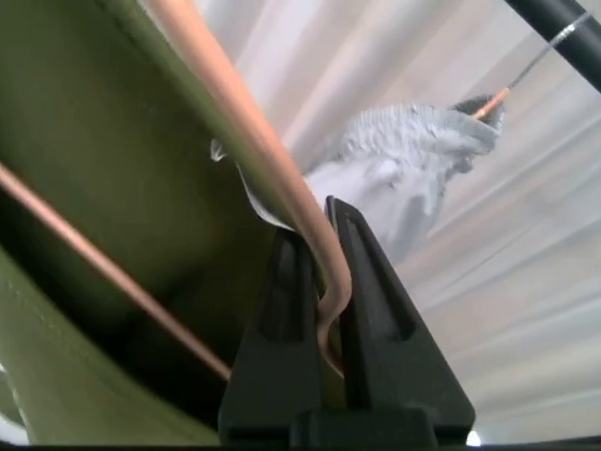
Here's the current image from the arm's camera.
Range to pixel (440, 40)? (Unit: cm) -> 78.5 centimetres
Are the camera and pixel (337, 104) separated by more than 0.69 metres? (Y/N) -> Y
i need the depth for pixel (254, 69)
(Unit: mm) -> 1053 millimetres
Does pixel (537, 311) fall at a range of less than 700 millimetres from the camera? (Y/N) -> N
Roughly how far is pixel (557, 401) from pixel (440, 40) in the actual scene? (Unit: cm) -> 99.1 centimetres
